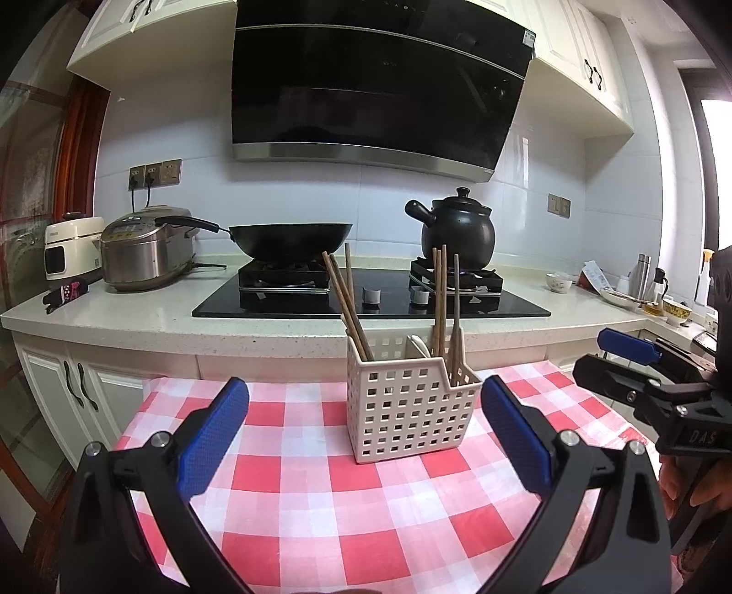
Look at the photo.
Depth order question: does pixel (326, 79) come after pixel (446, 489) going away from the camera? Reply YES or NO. YES
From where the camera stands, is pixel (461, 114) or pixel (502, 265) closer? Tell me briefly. Pixel (461, 114) is closer.
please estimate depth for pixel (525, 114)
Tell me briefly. 921 millimetres or so.
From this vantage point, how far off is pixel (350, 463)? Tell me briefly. Its depth is about 297 millimetres.
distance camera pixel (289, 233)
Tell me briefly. Maybe 555 millimetres.
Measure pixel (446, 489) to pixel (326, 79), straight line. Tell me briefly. Close to 928 millimetres.
